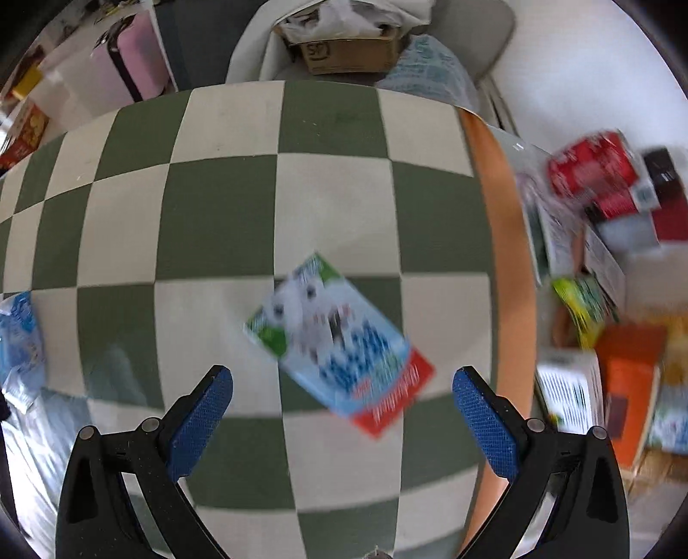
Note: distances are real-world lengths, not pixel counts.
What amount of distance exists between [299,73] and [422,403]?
642mm

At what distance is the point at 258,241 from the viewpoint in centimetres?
13.6

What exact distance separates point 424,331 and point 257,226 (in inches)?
4.43

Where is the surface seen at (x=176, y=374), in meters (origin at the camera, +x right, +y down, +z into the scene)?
(-0.091, 0.045, 0.120)

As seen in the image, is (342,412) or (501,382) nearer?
(342,412)

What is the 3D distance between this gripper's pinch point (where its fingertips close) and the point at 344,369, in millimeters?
11

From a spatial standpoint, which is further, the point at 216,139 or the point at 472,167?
the point at 472,167

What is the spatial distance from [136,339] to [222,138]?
0.436 feet

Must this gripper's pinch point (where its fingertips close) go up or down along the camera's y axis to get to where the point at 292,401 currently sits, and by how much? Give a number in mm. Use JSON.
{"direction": "down", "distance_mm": 22}

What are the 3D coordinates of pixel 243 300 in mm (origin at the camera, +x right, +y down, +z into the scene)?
(-52, 4, 133)

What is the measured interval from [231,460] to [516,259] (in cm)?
23.6

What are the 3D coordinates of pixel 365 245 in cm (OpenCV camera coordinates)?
(1.3, -2.6, 14.6)

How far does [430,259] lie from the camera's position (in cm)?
15.3

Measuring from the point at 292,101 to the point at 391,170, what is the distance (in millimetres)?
86

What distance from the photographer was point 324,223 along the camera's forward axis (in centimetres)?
14.3

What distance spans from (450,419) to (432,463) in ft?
0.11

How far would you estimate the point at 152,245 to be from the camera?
0.12 m

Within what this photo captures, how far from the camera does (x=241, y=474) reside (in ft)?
0.40

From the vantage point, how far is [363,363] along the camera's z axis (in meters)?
0.14

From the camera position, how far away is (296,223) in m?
0.14

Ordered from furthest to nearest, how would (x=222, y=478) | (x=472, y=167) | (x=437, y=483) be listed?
(x=472, y=167) → (x=437, y=483) → (x=222, y=478)

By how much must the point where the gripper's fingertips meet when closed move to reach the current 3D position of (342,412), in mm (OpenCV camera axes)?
(-1, 30, 8)

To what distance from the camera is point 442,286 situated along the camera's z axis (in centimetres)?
15.4

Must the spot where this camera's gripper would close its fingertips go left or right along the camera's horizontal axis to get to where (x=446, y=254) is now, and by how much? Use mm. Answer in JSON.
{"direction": "right", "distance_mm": 64}

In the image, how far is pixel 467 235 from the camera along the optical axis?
160 millimetres

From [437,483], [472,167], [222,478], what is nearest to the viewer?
[222,478]

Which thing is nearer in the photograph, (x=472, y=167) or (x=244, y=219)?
(x=244, y=219)
